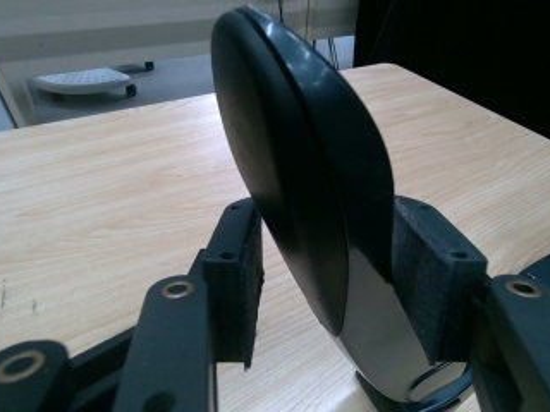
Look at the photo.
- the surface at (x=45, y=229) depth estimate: 0.35 m
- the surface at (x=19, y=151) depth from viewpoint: 0.44 m
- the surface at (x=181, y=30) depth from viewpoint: 1.45 m
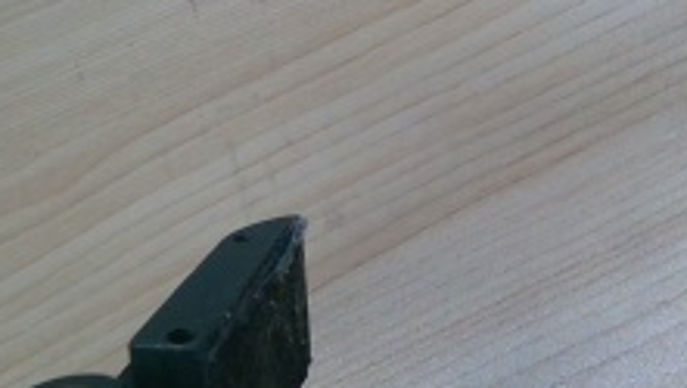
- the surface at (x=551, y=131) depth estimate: 0.17 m
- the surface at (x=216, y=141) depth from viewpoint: 0.21 m
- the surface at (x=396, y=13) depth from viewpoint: 0.21 m
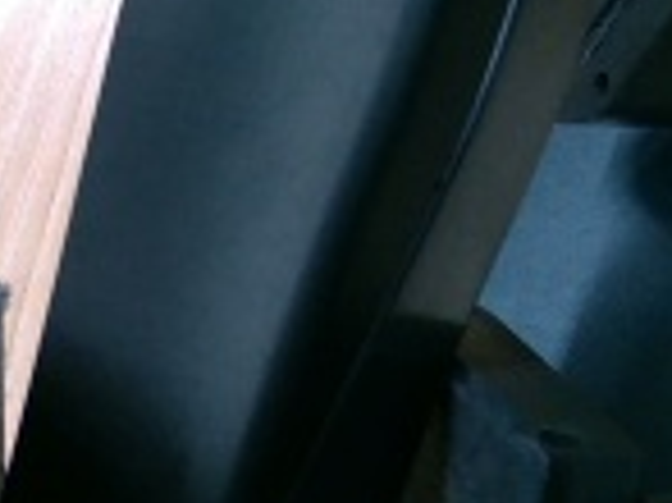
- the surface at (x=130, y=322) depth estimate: 0.07 m
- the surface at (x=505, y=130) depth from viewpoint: 0.07 m
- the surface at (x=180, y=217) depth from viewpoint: 0.07 m
